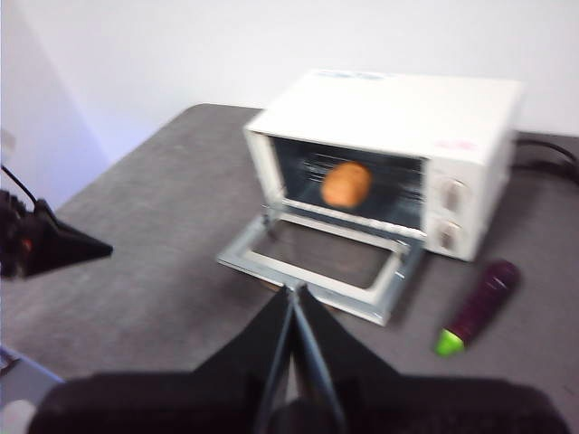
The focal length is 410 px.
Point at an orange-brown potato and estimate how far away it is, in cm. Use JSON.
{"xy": [346, 183], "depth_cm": 61.0}
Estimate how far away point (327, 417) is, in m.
0.079
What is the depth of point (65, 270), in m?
0.777
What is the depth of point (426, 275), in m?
0.617
